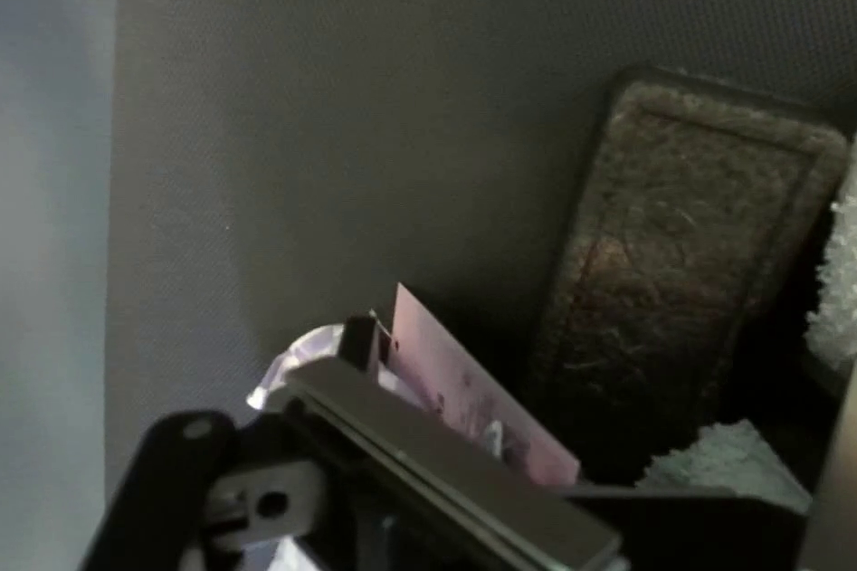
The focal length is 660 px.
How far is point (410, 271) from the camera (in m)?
0.215
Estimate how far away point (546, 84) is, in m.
0.186
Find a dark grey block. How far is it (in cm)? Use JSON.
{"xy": [716, 169], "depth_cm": 15.9}
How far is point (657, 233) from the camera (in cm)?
16.6
